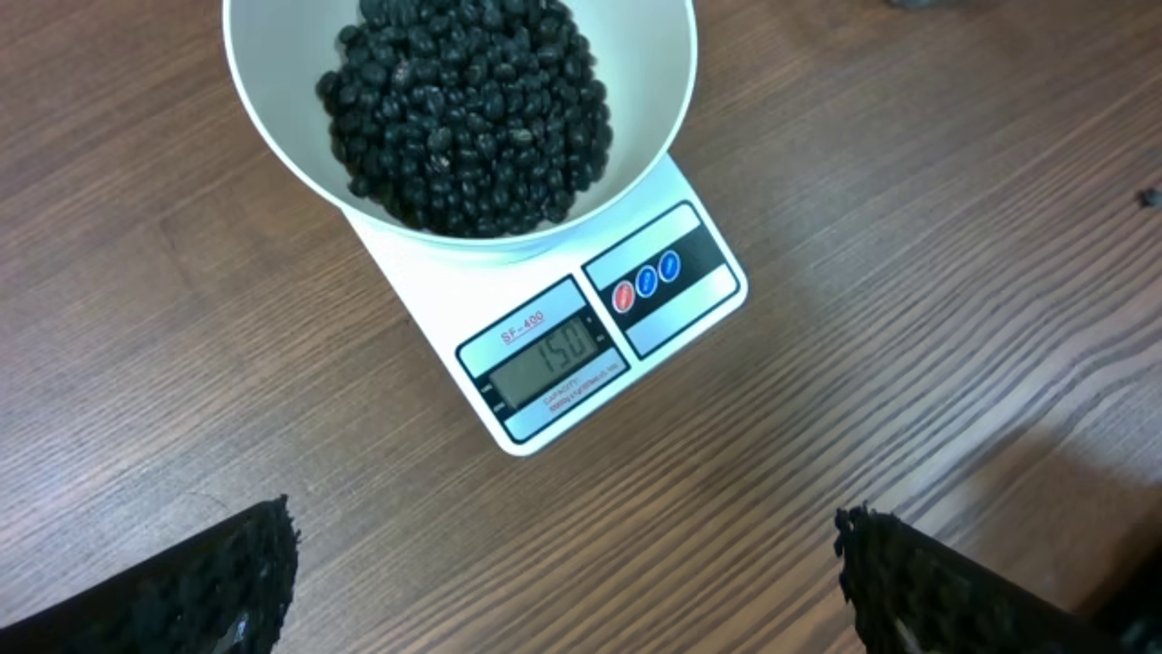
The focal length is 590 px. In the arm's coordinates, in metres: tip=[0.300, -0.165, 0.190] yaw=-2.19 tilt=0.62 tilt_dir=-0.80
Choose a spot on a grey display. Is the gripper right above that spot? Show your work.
Grey display: at (552, 360)
Going straight down, the gripper lands at: (530, 457)
Gap right in the image ≈ 0.010 m
Gap up in the image ≈ 0.046 m
Image right, in the arm's axes = (cos(yaw), sin(yaw)) = (cos(-2.19), sin(-2.19)) = (-0.580, -0.814)
Image up, in the arm's axes = (-sin(yaw), cos(yaw)) = (0.814, -0.580)
Move = gap right × image right + gap up × image up = 0.010 × (-0.580, -0.814) + 0.046 × (0.814, -0.580) = (0.032, -0.035) m
Goal = tip + move = (0.300, -0.165) + (0.032, -0.035) = (0.332, -0.200) m
Length of the move = √(0.032² + (-0.035)²) = 0.047 m
Lined up (within 0.02 m)? 0.047 ≥ 0.02, so no
